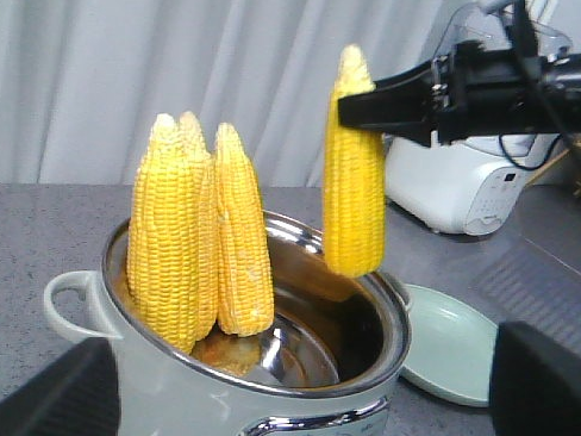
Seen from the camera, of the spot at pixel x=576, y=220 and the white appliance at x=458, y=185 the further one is the spot at pixel x=576, y=220.
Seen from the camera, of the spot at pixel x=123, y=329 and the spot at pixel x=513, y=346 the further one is the spot at pixel x=123, y=329.
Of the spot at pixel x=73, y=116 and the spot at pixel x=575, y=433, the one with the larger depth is the spot at pixel x=73, y=116.
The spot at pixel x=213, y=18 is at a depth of 30 inches.
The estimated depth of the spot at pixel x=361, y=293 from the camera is 20 inches.
